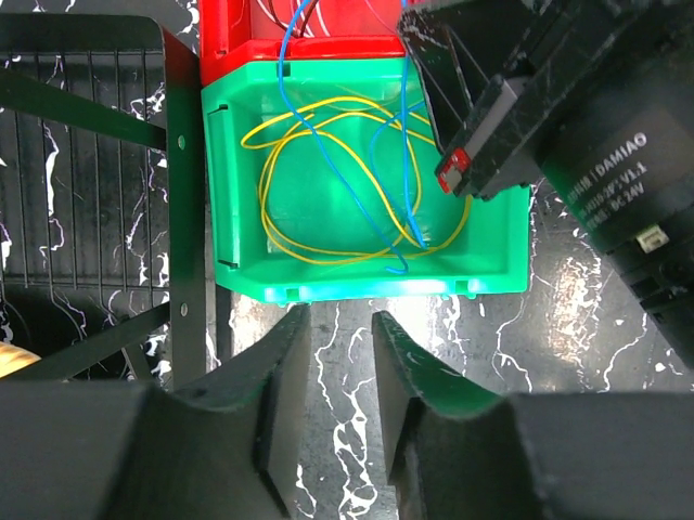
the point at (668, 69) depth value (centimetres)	10.2
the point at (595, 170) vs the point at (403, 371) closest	point at (403, 371)
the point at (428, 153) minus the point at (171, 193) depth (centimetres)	6.2
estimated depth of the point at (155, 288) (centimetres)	30.1
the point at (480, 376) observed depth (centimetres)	31.3
